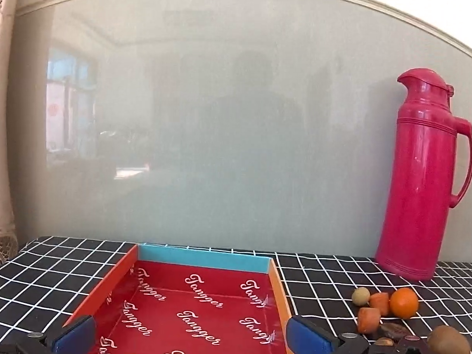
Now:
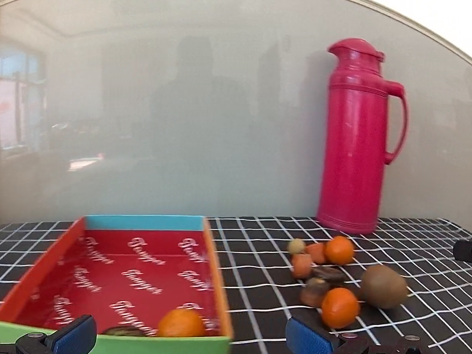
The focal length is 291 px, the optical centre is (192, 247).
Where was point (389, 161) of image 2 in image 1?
[454, 204]
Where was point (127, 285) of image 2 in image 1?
[181, 330]
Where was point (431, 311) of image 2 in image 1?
out of view
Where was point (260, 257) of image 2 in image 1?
[323, 304]
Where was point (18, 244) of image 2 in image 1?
[59, 263]
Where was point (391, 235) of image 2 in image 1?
[448, 283]
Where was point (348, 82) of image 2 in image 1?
[419, 117]
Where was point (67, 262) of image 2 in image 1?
[115, 295]
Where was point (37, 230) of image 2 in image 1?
[81, 248]
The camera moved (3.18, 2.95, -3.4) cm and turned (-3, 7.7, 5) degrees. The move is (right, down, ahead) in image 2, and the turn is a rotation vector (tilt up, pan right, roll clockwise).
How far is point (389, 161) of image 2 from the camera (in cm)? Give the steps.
Same point in image 1: (454, 204)
Lens distortion: too large to triangulate
Depth by eye ≈ 45.7 cm
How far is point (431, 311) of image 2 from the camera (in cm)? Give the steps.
Same point in image 1: out of view, so can't triangulate
Depth by eye ≈ 26.1 cm
